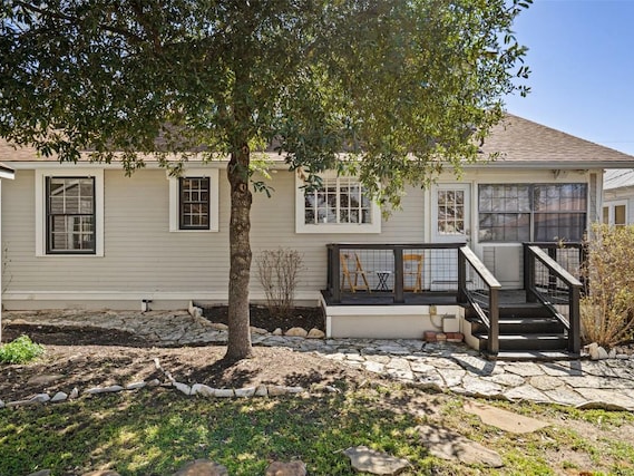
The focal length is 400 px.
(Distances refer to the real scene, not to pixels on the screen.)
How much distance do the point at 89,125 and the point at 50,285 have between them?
18.2ft

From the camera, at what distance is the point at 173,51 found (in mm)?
3863

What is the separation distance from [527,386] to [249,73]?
15.4ft

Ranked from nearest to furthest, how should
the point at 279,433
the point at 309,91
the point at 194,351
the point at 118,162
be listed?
the point at 279,433 < the point at 309,91 < the point at 194,351 < the point at 118,162

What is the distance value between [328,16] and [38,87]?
293 centimetres

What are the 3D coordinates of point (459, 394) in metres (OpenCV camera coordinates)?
(1.59, 1.74, 4.46)

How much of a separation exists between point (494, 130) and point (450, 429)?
8.57m

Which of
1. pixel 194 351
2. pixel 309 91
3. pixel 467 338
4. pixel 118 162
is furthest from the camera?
pixel 118 162

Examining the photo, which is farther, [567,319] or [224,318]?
[224,318]

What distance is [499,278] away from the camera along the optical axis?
8.41 metres

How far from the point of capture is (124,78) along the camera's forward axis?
13.2ft

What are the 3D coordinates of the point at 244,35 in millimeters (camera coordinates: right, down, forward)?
(-715, -1993, 3875)

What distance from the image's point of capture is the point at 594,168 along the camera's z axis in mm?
8154

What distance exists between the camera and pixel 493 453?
10.5ft

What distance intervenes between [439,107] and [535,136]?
6.22m

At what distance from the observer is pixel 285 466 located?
2867 mm

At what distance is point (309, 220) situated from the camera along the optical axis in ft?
27.7

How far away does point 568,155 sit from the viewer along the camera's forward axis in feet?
27.2

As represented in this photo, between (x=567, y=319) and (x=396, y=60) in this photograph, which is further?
(x=567, y=319)

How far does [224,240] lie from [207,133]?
419 centimetres

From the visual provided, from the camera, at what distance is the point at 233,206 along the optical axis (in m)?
4.72

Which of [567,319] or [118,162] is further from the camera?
[118,162]

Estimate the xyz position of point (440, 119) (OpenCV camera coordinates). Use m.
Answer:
(1.47, -1.41, 4.78)
